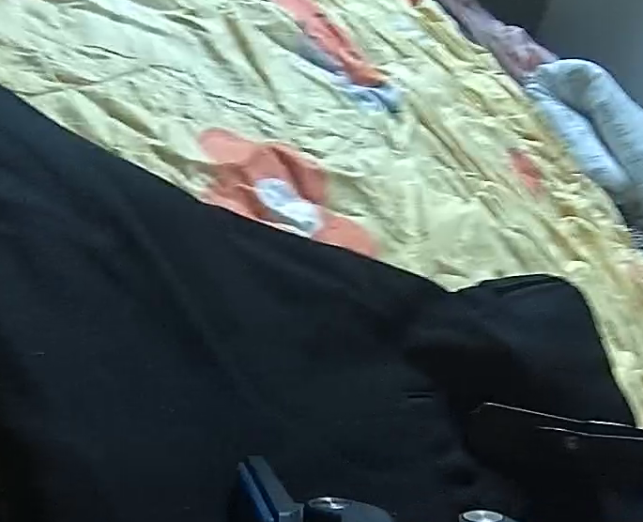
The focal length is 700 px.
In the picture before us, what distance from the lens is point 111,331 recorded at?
0.15m

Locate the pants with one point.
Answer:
(129, 325)

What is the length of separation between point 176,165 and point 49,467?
175 mm

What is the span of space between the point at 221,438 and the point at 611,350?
1.396ft

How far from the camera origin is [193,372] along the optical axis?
164mm

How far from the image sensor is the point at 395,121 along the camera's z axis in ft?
1.64

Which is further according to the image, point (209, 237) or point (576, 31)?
point (576, 31)

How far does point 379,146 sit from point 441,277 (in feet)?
0.35

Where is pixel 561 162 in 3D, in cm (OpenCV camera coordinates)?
(30.6, -12.3, 84.1)

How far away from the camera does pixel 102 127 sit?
0.26 m

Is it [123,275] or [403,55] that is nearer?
[123,275]

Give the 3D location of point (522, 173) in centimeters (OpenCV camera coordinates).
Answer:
(19.9, -8.6, 66.4)

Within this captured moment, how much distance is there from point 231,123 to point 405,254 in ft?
0.35

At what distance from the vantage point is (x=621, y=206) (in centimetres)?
111.9

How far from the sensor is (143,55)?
323 millimetres

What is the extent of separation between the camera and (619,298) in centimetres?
61.2

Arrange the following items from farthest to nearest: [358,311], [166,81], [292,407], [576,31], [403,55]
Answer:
[576,31], [403,55], [166,81], [358,311], [292,407]

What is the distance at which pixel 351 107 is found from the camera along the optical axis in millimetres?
455
